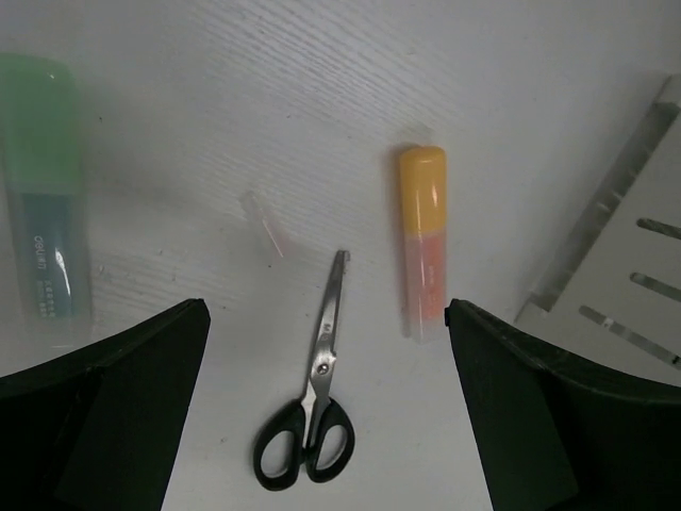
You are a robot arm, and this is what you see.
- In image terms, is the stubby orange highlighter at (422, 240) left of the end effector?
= No
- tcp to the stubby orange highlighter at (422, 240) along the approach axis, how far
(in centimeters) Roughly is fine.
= 6
